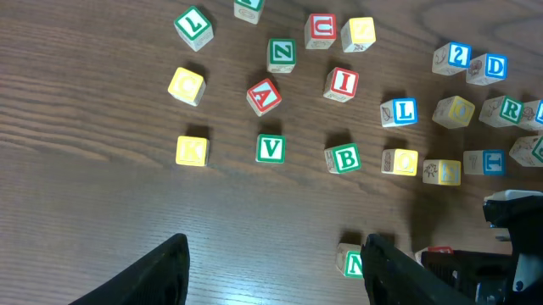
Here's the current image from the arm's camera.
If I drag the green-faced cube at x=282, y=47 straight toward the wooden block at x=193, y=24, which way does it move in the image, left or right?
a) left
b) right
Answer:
a
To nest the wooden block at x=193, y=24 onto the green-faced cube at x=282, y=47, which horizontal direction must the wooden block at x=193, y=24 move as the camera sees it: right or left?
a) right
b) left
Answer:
a
